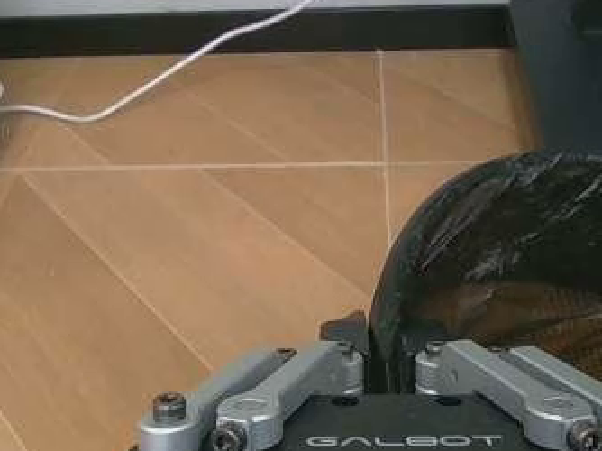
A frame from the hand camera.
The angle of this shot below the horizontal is 45 deg.
